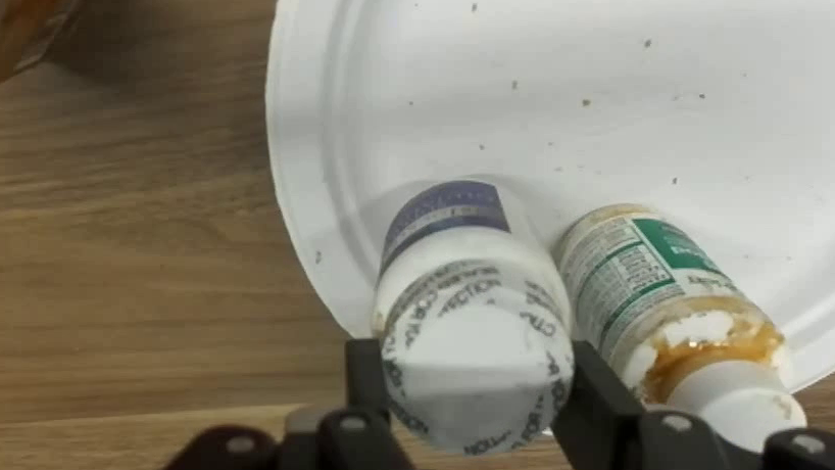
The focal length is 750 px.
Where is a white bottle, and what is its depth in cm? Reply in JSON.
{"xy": [470, 304], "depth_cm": 15.1}
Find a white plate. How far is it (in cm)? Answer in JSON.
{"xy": [760, 37], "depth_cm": 21.6}
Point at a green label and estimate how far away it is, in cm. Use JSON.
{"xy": [683, 253], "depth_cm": 20.6}
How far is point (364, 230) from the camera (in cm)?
23.7
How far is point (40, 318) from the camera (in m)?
0.27
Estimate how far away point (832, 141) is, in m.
0.23
